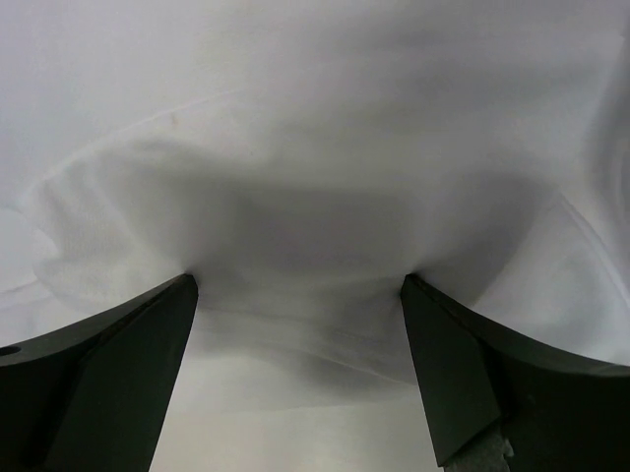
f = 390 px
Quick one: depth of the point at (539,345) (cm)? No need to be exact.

8 cm, roughly.

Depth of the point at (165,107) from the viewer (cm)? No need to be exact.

I'd say 13 cm.

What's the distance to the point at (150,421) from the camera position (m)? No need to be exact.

Estimated at 0.11 m.

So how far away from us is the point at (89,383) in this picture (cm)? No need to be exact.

Approximately 8 cm.

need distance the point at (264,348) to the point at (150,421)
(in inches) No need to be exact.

It's about 3 in.

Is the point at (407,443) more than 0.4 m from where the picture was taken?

No

